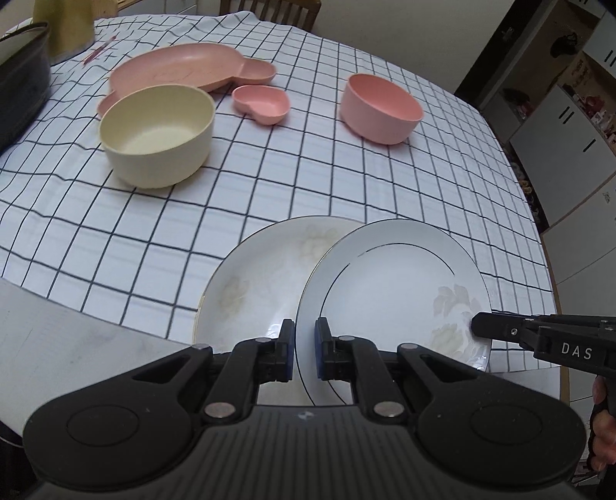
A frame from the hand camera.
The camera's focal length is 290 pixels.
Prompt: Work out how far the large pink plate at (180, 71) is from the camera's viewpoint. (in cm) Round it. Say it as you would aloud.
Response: Thirty-four centimetres.

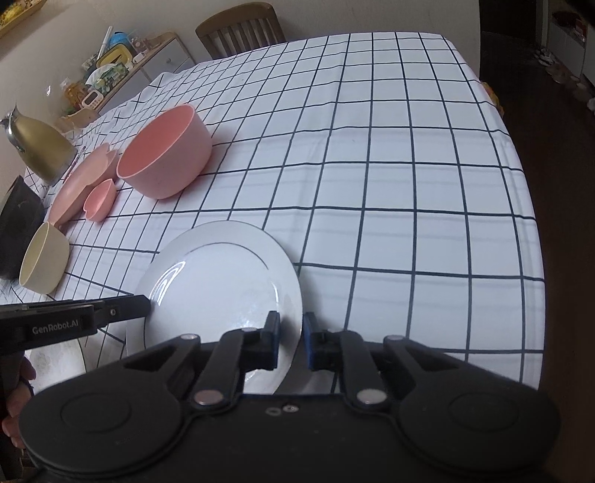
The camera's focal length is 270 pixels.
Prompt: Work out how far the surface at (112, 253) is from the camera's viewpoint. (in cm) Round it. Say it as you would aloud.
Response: Twenty-nine centimetres.

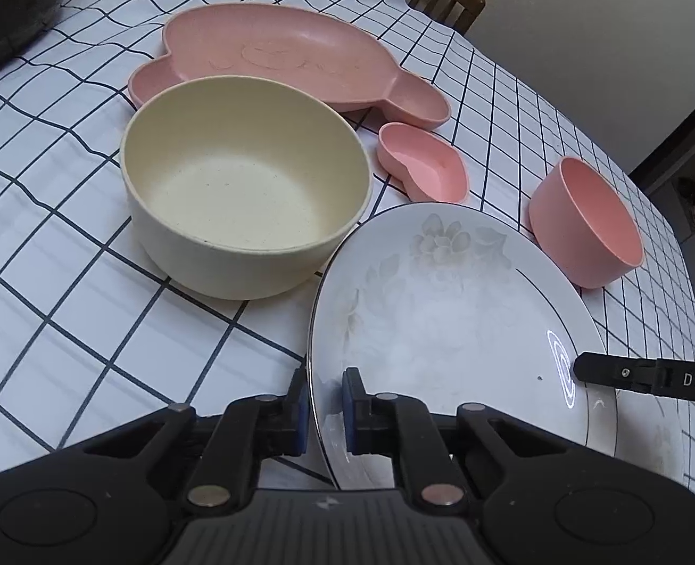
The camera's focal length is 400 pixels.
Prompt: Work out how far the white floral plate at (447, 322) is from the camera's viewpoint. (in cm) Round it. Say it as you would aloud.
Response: Twenty-one centimetres.

